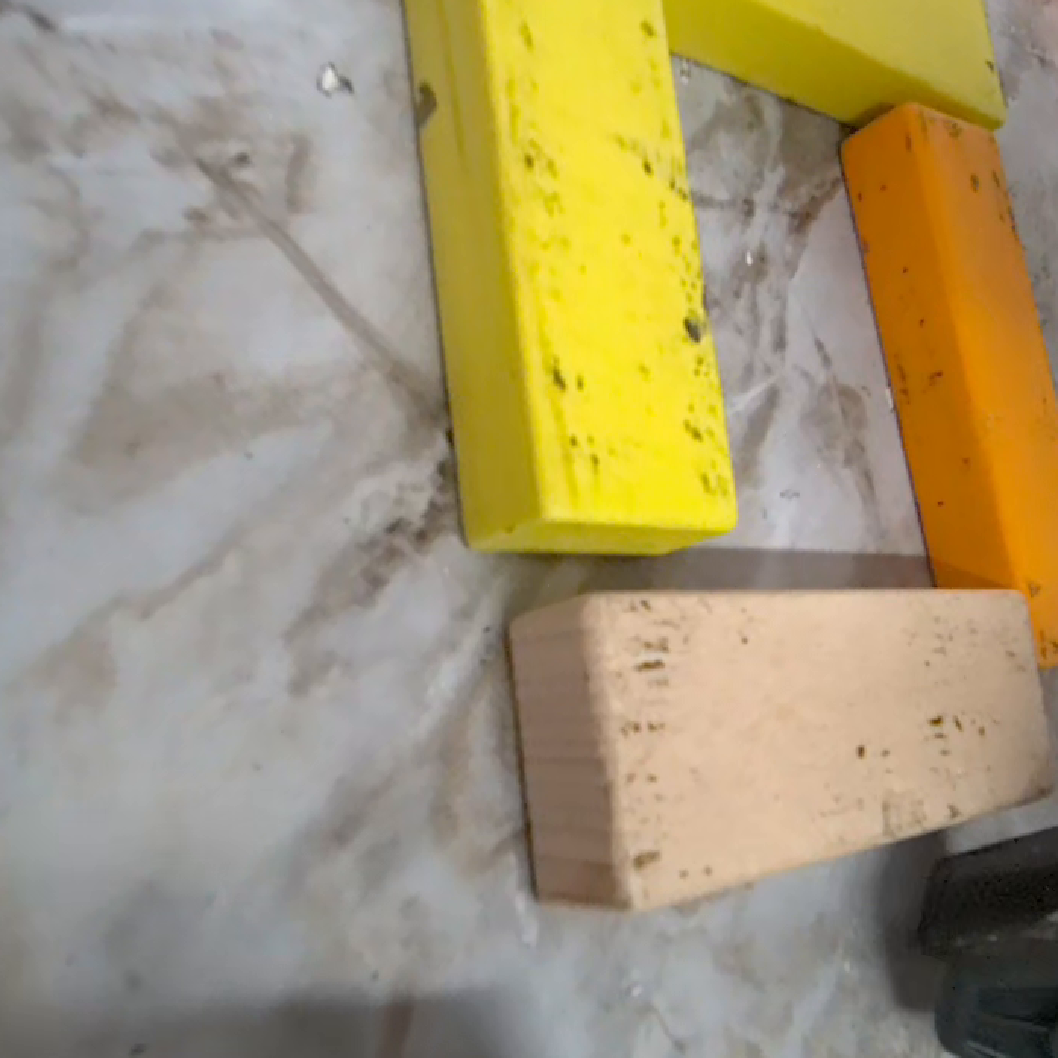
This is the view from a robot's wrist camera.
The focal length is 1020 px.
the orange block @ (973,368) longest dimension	0.075 metres.
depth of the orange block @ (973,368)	0.162 metres.
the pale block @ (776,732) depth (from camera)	0.113 metres.
